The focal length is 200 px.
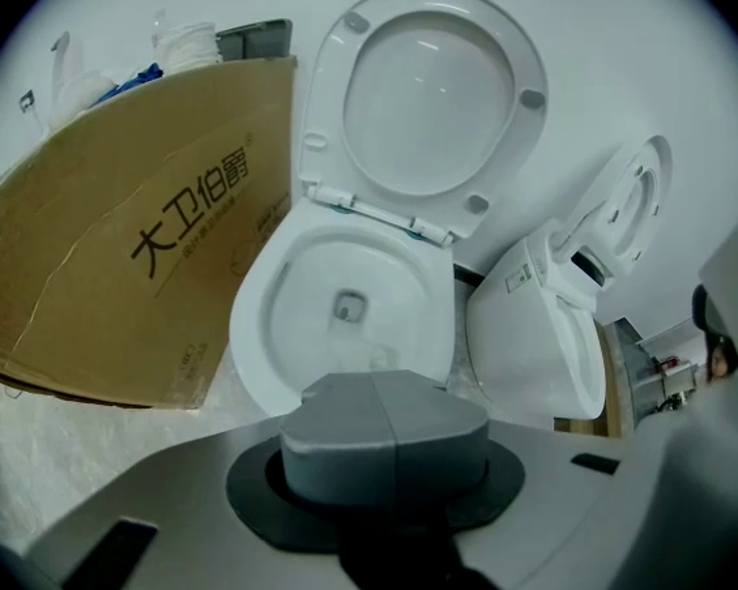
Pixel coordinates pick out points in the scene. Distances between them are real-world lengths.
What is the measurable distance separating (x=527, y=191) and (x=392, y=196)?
546 millimetres

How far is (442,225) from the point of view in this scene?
14.58 inches

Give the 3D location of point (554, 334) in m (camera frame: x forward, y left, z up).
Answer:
(0.402, -0.496, -0.100)

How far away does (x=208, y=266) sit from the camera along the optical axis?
15.22 inches

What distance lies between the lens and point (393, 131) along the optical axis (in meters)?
0.265

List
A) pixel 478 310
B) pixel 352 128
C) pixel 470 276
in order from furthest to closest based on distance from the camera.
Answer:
pixel 470 276 > pixel 478 310 > pixel 352 128

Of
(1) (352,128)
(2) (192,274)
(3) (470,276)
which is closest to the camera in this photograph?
(1) (352,128)

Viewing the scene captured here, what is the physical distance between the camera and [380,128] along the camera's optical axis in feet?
0.869

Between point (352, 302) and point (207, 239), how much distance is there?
0.390 meters

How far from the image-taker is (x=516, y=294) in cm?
54.5

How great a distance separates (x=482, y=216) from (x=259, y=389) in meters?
0.449

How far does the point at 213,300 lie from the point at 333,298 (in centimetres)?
31.5

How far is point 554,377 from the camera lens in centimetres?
39.5

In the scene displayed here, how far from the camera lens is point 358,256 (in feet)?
1.485

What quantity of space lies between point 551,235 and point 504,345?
15.31 inches

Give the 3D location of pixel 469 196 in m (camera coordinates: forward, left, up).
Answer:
(0.308, -0.175, 0.177)

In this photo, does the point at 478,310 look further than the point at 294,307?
Yes

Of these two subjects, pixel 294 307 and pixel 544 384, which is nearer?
pixel 294 307

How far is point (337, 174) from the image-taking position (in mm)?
330

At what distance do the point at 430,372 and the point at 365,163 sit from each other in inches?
14.26

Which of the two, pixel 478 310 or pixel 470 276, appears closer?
pixel 478 310

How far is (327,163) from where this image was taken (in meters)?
0.315

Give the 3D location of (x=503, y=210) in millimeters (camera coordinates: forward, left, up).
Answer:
(606, -483, 313)
